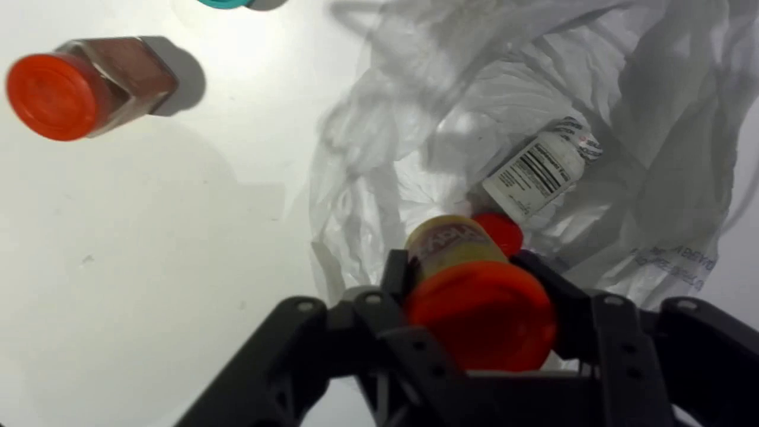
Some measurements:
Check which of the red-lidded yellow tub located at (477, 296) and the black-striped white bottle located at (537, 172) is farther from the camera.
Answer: black-striped white bottle
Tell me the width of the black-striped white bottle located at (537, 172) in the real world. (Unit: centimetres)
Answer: 4.6
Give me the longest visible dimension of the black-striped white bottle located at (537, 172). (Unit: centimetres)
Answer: 8.4
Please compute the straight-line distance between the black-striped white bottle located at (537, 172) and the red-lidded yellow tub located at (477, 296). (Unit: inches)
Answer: 8.8
